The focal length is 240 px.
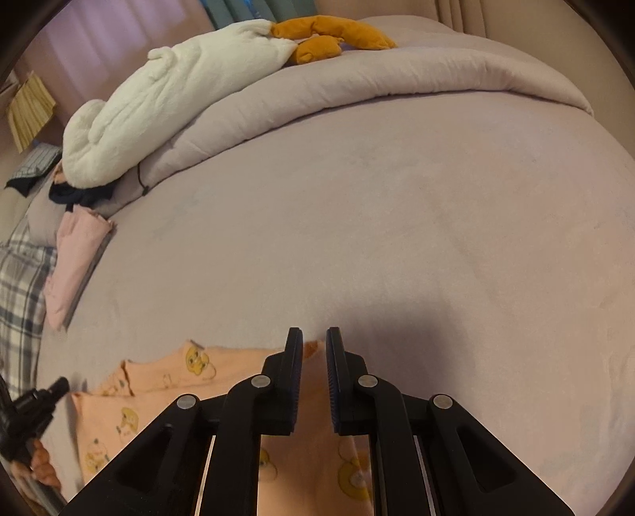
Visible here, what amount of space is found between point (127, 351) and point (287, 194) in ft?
0.847

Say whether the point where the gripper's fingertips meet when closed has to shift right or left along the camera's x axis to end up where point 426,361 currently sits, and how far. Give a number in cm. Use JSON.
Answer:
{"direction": "right", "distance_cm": 6.7}

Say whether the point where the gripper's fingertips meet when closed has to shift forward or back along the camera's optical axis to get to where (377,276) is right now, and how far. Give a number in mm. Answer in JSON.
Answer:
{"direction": "forward", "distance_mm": 44}

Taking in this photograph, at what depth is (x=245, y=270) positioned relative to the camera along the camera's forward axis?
0.212 m

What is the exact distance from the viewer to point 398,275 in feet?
0.552

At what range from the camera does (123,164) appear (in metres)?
0.319

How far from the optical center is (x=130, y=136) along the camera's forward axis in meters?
0.277

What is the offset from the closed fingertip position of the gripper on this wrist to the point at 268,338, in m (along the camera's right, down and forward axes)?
(-0.037, 0.012, 0.044)

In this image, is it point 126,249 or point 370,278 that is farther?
point 126,249

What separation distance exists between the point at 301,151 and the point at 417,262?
213mm

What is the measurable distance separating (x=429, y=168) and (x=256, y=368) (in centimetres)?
23.9

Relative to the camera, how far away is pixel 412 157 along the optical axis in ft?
0.742

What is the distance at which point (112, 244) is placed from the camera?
1.163ft

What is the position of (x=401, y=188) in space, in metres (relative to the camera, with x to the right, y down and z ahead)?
(0.079, -0.078, 0.209)

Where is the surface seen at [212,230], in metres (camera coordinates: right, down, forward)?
(-0.118, -0.048, 0.258)

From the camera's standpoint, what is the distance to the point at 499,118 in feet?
0.747

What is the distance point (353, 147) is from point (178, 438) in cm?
29.8

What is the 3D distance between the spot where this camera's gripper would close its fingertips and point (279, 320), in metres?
0.057

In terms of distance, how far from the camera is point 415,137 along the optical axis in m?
0.243

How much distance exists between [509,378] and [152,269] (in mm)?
373

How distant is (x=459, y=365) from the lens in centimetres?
12.5

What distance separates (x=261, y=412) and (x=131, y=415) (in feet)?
0.728

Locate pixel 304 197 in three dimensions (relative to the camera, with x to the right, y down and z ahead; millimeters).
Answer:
(-12, -75, 238)

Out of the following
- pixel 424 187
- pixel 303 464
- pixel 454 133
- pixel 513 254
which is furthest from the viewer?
pixel 454 133

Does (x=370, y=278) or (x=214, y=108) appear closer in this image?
(x=370, y=278)

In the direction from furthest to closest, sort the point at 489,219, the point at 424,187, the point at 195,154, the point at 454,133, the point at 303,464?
the point at 195,154
the point at 454,133
the point at 424,187
the point at 489,219
the point at 303,464

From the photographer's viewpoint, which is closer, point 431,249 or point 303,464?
point 303,464
